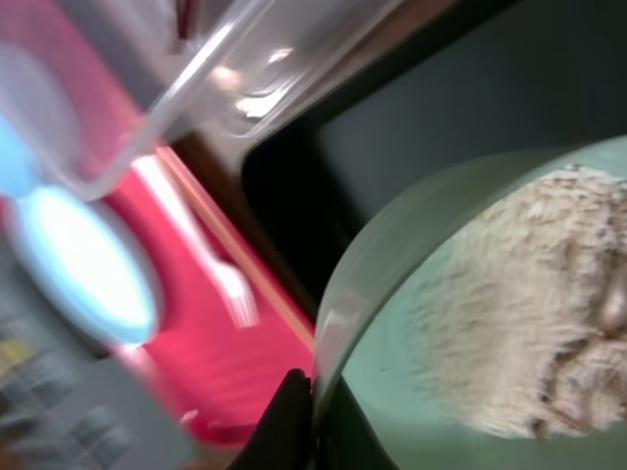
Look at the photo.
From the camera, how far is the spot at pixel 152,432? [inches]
Around 20.2 inches
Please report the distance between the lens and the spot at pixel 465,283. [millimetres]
Around 128 millimetres
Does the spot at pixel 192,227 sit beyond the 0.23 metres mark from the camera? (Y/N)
Y
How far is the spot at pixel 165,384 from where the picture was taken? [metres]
Around 0.488 metres
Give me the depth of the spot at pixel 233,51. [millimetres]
Around 217 millimetres
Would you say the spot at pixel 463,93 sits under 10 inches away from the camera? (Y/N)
Y
